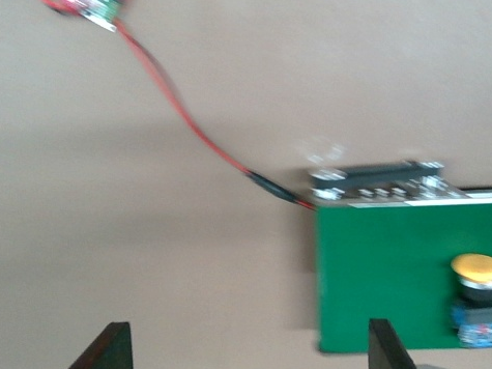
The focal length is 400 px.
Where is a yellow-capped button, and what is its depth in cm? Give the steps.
Location: (480, 268)
Endpoints: (477, 282), (481, 255)
Apparent size = √((481 - 477)² + (282 - 255)²) = 27 px
Actual size ≈ 2.4 cm
Distance from the camera = focal length · actual size / apparent size = 400 · 2.4 / 27 = 35.6 cm
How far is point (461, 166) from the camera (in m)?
0.411
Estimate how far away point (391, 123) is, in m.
0.399
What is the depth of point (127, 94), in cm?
39.1
